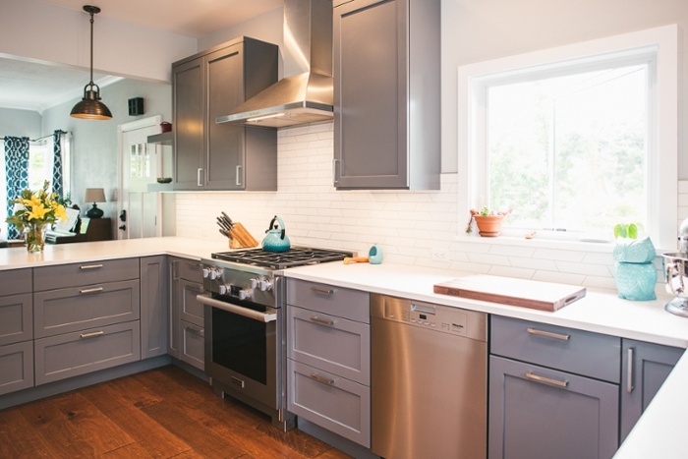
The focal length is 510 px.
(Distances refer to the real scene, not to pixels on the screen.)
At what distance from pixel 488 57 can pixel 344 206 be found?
132 centimetres

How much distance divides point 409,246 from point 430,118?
0.77 meters

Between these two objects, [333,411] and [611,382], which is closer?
[611,382]

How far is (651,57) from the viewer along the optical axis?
2.27 meters

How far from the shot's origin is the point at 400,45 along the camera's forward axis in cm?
271

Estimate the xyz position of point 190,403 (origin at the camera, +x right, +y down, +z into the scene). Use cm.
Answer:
(-100, 113, 332)

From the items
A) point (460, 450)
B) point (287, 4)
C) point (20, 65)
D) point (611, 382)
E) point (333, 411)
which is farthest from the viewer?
point (20, 65)

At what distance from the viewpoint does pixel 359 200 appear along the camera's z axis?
3.38 metres

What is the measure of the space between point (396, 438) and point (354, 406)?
280 millimetres

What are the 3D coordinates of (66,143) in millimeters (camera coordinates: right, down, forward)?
(-4615, -1438, 8508)

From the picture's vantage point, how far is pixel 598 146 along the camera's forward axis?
2.50 m

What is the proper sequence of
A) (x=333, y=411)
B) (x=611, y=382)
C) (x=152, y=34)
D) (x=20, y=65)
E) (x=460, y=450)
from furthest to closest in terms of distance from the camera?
(x=20, y=65), (x=152, y=34), (x=333, y=411), (x=460, y=450), (x=611, y=382)

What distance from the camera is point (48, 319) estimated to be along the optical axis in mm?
3320

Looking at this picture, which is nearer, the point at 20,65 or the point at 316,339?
the point at 316,339

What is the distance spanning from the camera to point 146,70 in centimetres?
437

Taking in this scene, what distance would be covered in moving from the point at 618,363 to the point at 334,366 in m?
1.38

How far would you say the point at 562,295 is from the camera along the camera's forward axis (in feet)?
6.68

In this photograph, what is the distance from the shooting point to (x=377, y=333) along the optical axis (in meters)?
2.46

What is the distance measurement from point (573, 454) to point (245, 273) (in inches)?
76.1

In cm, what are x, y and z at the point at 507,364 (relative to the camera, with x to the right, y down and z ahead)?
(64, 53, 201)

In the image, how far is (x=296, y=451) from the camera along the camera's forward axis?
272 centimetres

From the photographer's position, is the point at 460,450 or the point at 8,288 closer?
the point at 460,450

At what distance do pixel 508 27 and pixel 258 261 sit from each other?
1.88 m
